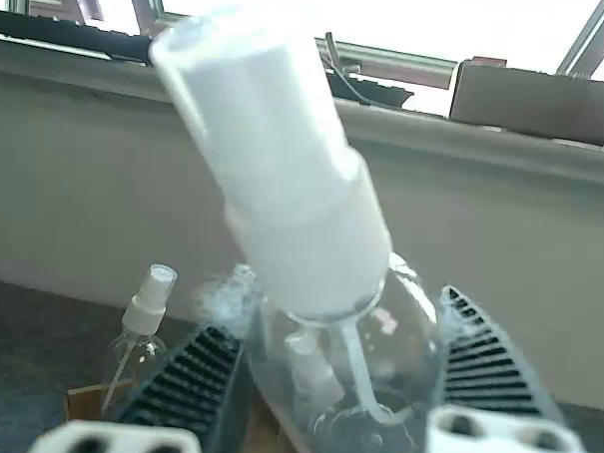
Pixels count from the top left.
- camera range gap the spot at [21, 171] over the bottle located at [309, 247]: 16 inches
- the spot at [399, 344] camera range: 4 inches
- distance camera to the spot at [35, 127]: 19 inches
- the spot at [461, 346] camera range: 4 inches
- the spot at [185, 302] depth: 20 inches
